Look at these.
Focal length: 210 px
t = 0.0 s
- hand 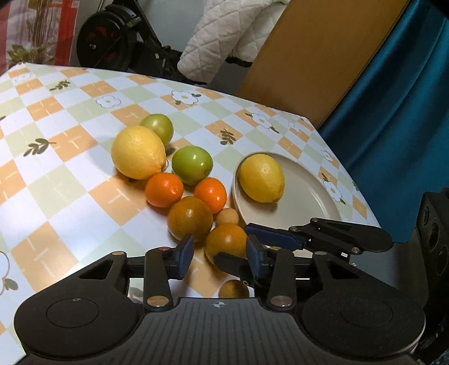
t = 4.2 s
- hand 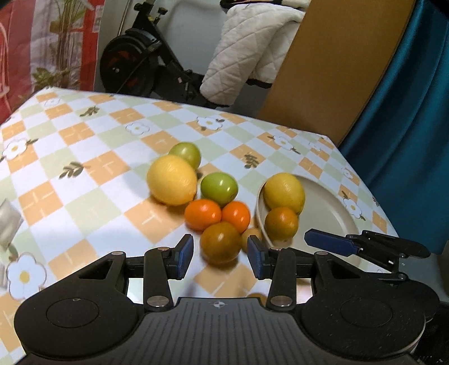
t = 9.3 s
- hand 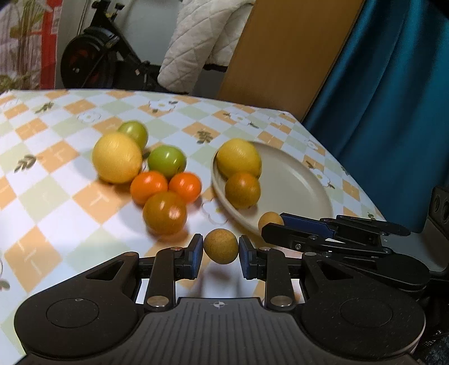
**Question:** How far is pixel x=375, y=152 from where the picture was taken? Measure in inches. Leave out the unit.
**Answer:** 18.7

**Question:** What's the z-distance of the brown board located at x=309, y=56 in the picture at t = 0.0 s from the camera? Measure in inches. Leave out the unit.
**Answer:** 20.0

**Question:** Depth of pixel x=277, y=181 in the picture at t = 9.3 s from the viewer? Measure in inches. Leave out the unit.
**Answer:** 12.8

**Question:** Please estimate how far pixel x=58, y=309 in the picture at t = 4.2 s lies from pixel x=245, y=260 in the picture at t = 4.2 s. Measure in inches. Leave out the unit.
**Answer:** 8.4

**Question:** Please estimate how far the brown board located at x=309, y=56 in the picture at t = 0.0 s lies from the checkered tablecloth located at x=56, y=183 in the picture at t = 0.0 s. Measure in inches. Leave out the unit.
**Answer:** 27.1

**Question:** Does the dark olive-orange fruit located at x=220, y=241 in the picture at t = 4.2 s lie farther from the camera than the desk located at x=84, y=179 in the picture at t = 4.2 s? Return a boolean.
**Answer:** false

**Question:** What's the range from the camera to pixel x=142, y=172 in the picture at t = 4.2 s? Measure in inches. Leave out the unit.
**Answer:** 11.0

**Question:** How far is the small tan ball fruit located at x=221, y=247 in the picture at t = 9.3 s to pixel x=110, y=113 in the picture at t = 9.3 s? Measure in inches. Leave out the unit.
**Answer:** 12.9

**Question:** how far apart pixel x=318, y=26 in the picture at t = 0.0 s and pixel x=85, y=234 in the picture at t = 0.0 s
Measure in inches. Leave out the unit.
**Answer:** 28.5

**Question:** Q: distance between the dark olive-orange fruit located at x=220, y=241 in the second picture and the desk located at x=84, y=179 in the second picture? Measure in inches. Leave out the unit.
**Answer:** 7.7

